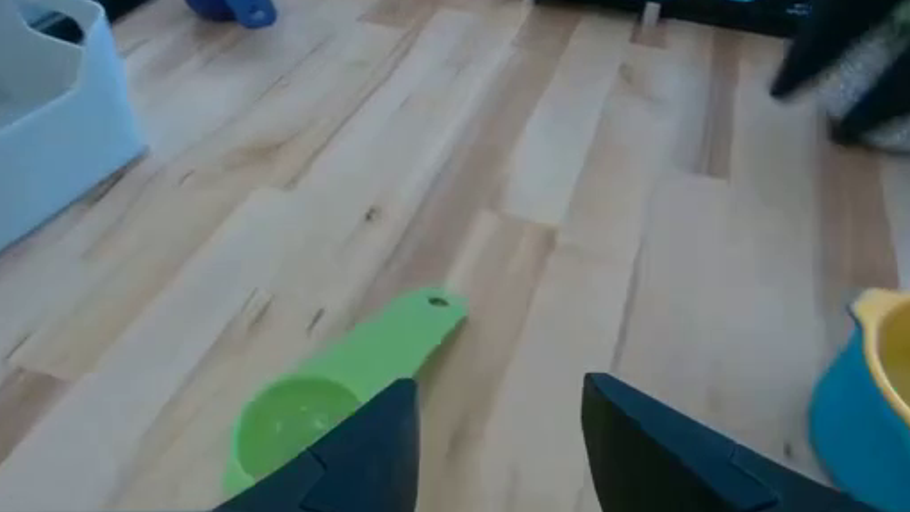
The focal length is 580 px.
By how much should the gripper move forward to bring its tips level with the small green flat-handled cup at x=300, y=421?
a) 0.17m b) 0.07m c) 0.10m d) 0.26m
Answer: c
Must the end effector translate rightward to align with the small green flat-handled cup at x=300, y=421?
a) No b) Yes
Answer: a
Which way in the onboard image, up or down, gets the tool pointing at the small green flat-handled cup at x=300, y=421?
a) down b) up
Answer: a
